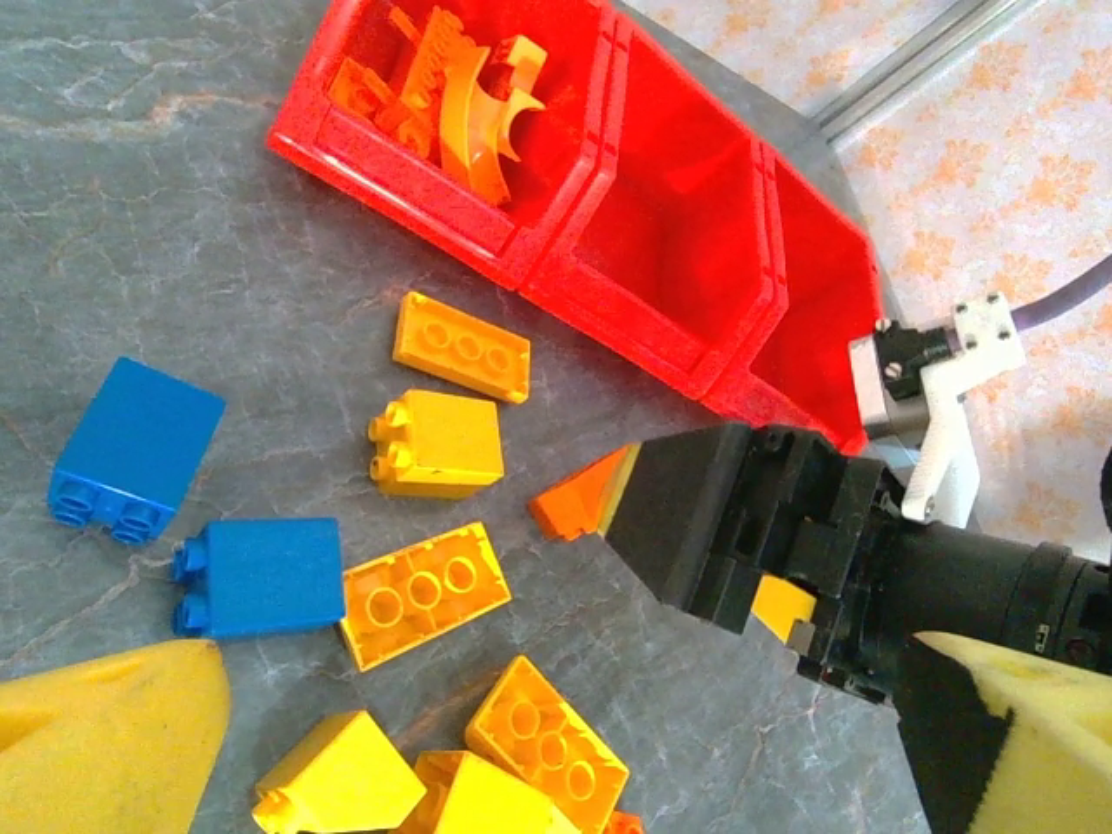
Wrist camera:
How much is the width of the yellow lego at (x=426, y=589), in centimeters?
3.2 centimeters.
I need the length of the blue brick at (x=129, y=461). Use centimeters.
4.6 centimeters.
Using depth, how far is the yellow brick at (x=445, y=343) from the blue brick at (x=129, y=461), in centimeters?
13.9 centimeters.
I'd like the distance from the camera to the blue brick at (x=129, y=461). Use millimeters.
187 millimeters.
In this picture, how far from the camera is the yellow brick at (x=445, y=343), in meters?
0.299 meters.
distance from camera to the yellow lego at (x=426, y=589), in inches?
9.5 inches.
